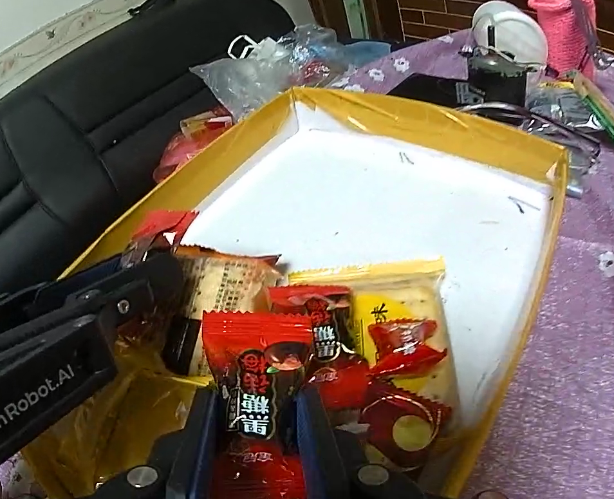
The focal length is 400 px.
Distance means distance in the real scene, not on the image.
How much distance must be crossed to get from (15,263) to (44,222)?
0.13 metres

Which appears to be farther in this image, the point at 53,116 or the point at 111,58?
the point at 111,58

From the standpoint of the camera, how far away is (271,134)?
12.75 inches

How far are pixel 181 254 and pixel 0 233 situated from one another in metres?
0.91

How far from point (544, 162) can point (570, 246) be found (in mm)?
59

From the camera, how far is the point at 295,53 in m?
1.01

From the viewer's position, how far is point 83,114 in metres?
0.89

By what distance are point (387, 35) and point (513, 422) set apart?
57.40 inches

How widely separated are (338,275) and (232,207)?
118 millimetres

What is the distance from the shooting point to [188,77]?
105.3 centimetres

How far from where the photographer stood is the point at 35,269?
81.6 cm

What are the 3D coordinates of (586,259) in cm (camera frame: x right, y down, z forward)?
(17.6, 0.0, 20.3)

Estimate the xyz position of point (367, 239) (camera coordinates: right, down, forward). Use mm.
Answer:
(37, -6, 240)

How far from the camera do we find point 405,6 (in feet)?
3.75

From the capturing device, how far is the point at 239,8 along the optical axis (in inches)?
45.04

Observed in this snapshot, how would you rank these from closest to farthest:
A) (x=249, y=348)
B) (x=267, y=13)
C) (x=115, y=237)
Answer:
(x=249, y=348) < (x=115, y=237) < (x=267, y=13)

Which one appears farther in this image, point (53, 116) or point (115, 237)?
point (53, 116)

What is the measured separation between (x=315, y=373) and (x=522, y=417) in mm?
100

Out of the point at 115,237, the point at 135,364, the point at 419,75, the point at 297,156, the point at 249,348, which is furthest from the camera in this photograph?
the point at 419,75

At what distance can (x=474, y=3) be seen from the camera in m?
0.96

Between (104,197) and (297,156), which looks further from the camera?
(104,197)

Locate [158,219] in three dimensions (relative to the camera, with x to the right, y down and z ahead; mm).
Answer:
(-70, -15, 178)

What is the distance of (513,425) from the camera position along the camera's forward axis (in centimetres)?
14.7
